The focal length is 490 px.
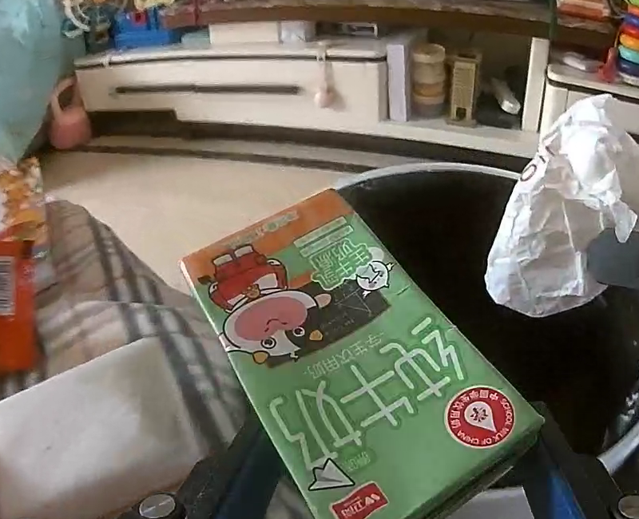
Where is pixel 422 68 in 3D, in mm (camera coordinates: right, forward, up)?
(251, 1192, 498)

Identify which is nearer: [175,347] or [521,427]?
[521,427]

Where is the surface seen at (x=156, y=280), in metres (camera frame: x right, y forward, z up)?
(-0.100, 0.292, -0.012)

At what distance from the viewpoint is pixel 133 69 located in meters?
1.47

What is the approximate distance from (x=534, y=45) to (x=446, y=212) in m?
1.04

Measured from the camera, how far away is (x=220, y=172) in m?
1.40

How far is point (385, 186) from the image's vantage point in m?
0.28

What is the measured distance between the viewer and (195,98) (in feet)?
4.77

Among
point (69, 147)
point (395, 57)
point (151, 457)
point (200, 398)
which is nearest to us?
point (151, 457)

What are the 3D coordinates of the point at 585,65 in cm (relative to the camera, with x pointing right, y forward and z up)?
(63.5, 102.6, 49.4)

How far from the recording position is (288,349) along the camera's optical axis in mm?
102

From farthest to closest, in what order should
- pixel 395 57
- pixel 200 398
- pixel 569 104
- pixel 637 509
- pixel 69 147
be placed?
pixel 69 147, pixel 395 57, pixel 569 104, pixel 200 398, pixel 637 509

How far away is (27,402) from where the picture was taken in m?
0.15

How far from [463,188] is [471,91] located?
106.0cm

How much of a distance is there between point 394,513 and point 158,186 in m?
1.42

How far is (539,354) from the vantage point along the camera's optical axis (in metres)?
0.27

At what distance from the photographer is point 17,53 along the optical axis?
4.490ft

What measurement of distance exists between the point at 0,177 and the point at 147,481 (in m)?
0.33

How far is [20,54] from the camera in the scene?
1.38 meters

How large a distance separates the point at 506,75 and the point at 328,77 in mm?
523

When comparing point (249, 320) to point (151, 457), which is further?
point (151, 457)

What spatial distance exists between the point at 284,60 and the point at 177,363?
3.983 feet
